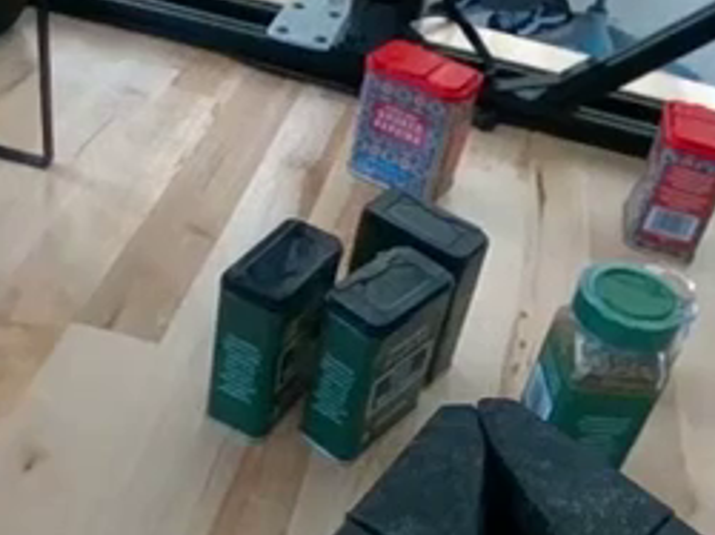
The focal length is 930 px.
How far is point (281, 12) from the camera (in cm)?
74.3
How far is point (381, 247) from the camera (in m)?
0.44
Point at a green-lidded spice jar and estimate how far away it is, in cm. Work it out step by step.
Pixel: (619, 330)
Endpoints: (554, 323), (664, 378)
Span in pixels = √((664 - 554)² + (378 - 323)²) = 123 px
True span ≈ 5.0 cm
Distance = focal length × true span / span in pixels = 930 × 5.0 / 123 = 37.8 cm
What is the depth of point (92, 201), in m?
0.54
